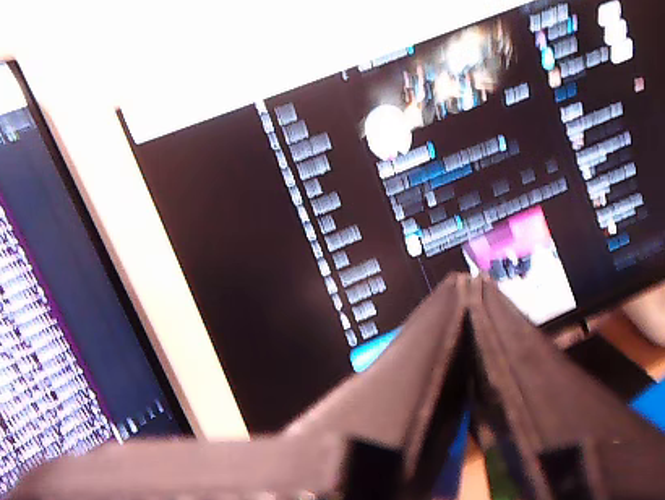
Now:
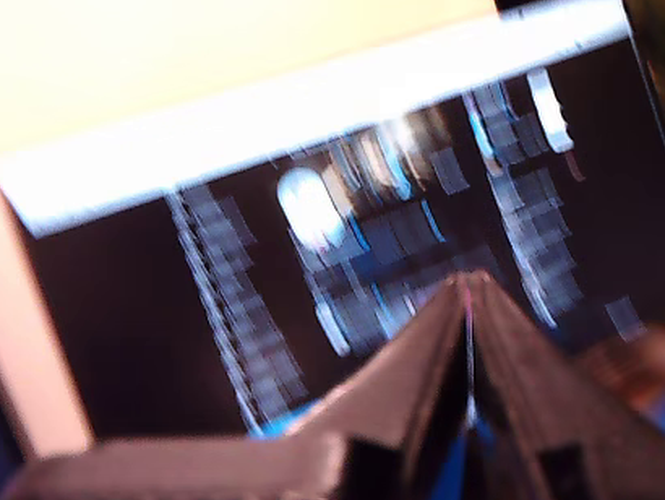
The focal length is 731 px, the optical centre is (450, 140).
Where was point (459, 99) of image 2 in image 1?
[521, 10]
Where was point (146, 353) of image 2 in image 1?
[239, 244]
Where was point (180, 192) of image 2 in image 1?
[267, 103]
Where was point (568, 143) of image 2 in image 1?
[629, 53]
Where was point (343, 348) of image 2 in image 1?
[413, 245]
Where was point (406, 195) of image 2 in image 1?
[468, 105]
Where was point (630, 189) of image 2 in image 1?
out of view
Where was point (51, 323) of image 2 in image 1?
[156, 217]
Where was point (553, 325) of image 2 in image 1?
[613, 230]
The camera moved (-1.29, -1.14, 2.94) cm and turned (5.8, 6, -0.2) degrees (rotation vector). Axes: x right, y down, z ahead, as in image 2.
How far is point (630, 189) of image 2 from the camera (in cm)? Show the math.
In image 1: out of view, so can't triangulate
Depth by eye ≈ 70.1 cm
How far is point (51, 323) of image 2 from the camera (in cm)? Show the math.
In image 1: (156, 217)
Lens distortion: small
Without the rotation = (156, 217) rotated by (-5.8, -6, 0.2) degrees = (57, 298)
Shift in y = 298 - 323 = -25 px
Pixels from centre = 298 - 140 = 158 px
Depth = (focal length × move down - pixels from centre × move ahead) / shift = (731 × (-1.14) - 158 × 2.94) / (-25) = (-833.34 - 464.52) / (-25) = -1297.86 / (-25) = 51.9 cm
